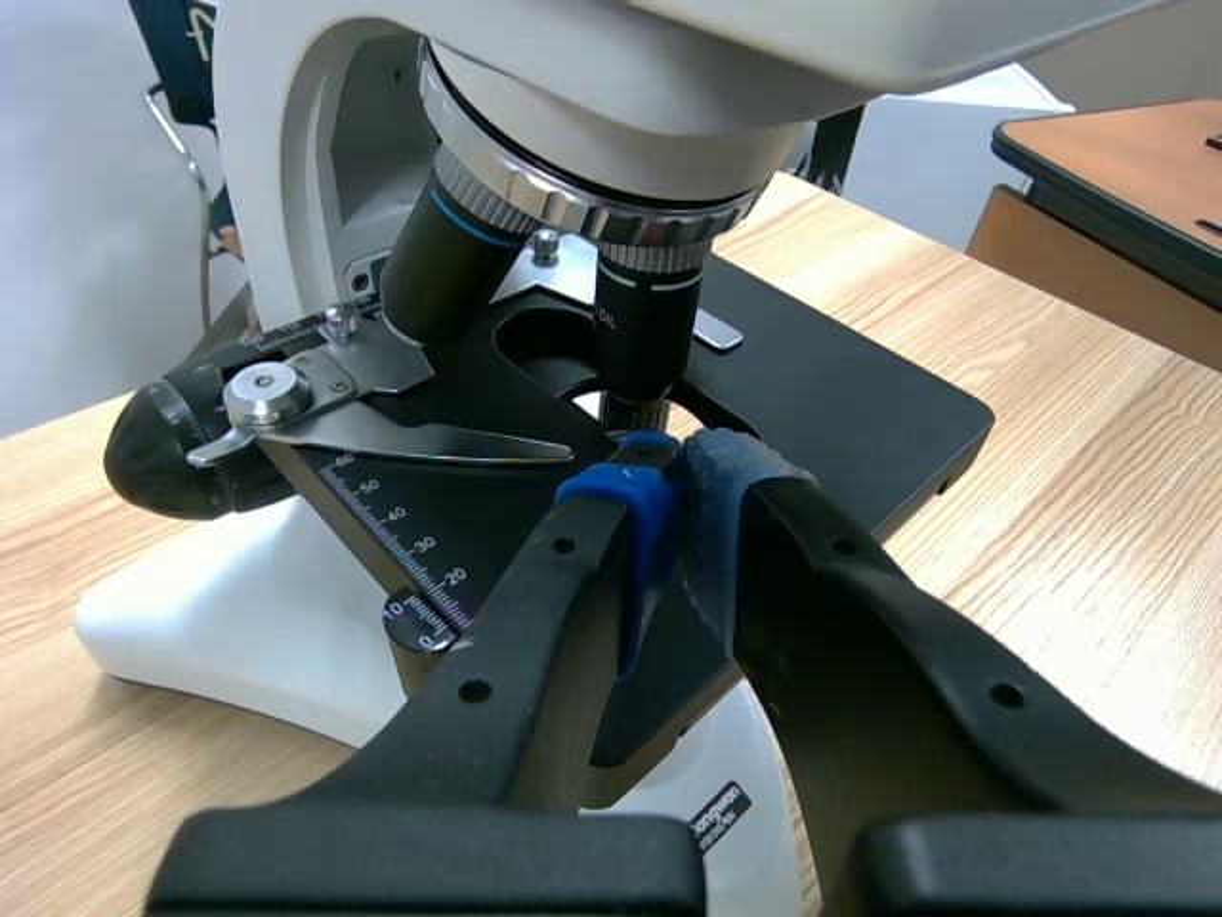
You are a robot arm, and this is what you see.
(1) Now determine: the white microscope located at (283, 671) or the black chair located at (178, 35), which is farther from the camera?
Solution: That's the black chair.
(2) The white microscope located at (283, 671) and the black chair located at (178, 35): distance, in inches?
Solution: Roughly 42.8 inches in a straight line.
